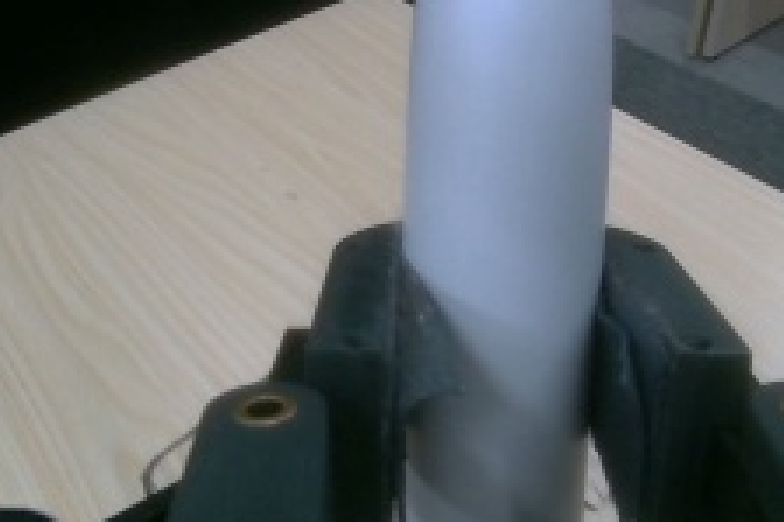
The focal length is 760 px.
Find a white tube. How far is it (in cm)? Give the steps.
Position in the image: (512, 15)
Endpoints: (407, 234), (599, 243)
Span in the image = √((599 − 407)² + (243 − 234)²) = 192 px
True span ≈ 2.3 cm
Depth = focal length × true span ÷ span in the image = 760 × 2.3 ÷ 192 = 9.1 cm
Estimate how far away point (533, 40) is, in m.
0.08
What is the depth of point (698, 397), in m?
0.07
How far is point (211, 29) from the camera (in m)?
0.67
